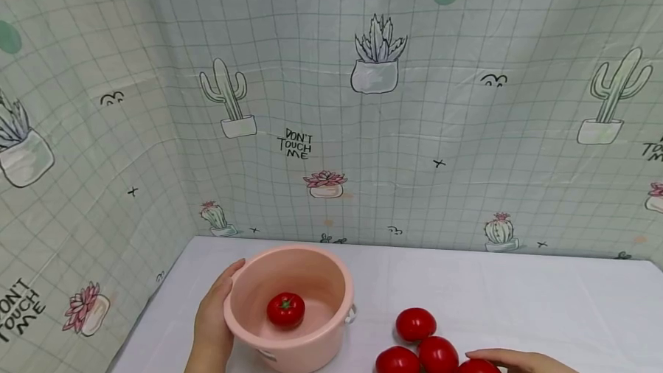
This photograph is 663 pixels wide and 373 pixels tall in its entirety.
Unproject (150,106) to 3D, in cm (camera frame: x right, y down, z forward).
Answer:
(-29.6, -14.5, 59.1)

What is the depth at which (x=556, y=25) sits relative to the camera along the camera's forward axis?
0.473 metres

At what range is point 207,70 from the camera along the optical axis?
559 mm

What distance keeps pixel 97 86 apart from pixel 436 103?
504 millimetres

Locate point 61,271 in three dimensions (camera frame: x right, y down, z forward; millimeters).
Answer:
(-341, 120, 459)

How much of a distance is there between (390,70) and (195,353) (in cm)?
52.1

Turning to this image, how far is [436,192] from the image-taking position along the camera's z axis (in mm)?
692

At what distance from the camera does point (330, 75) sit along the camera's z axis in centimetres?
54.1

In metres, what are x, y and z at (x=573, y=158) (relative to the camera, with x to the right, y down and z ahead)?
(0.416, -0.054, 0.613)

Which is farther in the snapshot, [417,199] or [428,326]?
[417,199]

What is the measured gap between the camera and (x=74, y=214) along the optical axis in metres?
0.483

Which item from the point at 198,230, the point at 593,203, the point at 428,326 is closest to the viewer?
the point at 428,326

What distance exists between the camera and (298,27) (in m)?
0.526

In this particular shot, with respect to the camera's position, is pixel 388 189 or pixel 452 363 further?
pixel 388 189

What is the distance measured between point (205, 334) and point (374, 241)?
423 mm

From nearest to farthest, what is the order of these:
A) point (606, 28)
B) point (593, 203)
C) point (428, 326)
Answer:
point (606, 28)
point (428, 326)
point (593, 203)

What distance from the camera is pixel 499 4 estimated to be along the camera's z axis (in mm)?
470

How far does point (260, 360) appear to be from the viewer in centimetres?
60.3

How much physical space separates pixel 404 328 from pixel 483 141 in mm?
371

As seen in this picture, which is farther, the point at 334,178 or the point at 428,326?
the point at 334,178

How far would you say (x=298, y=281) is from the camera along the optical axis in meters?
0.660

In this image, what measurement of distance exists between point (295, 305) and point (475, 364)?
11.75 inches

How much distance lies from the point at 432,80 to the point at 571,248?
1.709 ft
